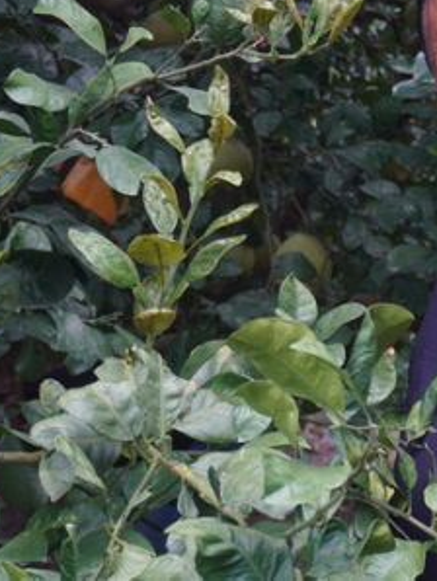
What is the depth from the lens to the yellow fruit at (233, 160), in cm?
223.4
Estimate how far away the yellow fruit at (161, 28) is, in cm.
249.0
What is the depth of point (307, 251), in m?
2.221
